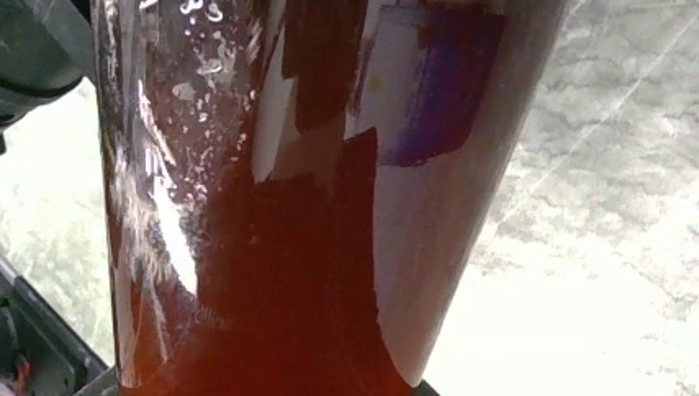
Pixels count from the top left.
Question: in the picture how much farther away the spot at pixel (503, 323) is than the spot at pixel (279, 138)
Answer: 20 cm

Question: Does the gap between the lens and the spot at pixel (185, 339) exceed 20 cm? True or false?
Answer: False

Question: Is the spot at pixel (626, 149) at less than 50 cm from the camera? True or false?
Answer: True

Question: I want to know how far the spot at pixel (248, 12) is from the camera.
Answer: 8 cm

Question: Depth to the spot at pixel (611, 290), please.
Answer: 25 cm

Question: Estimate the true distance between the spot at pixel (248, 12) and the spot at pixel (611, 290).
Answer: 21 cm

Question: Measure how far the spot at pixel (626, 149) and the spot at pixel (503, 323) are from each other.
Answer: 8 cm

